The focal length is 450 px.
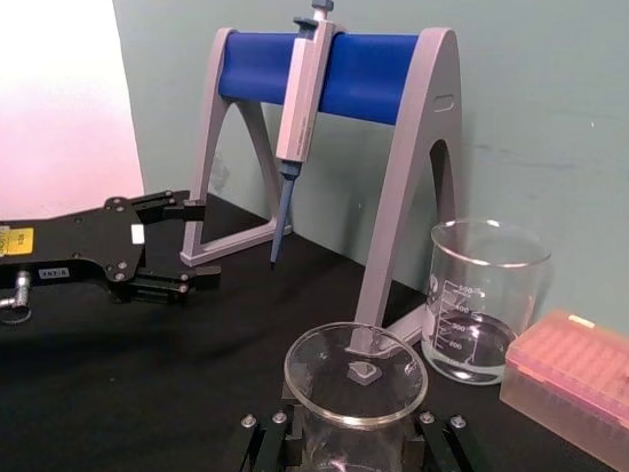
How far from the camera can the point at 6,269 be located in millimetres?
300

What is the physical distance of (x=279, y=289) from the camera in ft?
1.697

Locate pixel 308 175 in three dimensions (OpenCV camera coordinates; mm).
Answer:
(-8, -82, 615)

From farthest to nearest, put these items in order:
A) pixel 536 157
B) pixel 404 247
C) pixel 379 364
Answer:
pixel 404 247
pixel 536 157
pixel 379 364

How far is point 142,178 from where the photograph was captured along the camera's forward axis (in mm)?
1086

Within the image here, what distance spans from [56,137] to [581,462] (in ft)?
3.370

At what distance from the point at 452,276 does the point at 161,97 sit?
2.422ft

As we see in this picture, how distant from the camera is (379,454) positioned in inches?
5.45

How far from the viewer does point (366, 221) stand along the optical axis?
55.6 cm

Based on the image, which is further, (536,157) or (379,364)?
(536,157)

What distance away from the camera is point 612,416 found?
0.291m

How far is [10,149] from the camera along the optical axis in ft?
2.957

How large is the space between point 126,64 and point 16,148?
277 mm

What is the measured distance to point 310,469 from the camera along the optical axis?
142 millimetres

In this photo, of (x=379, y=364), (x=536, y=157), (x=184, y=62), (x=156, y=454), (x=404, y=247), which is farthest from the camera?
(x=184, y=62)

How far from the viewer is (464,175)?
437mm

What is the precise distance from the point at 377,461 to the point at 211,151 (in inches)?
17.93

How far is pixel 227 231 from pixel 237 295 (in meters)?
0.189

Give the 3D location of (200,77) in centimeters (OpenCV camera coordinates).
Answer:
(-18.9, -26.5, 75.6)

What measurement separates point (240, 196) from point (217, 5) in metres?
0.290

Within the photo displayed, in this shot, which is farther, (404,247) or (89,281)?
(404,247)

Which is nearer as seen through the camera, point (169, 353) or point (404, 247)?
point (169, 353)

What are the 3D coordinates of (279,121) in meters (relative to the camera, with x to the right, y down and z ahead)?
(-0.048, -0.158, 0.625)
